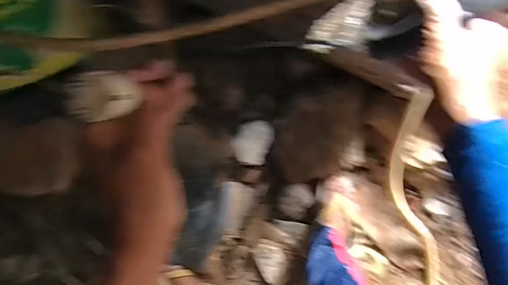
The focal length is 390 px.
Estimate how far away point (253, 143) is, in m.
0.908
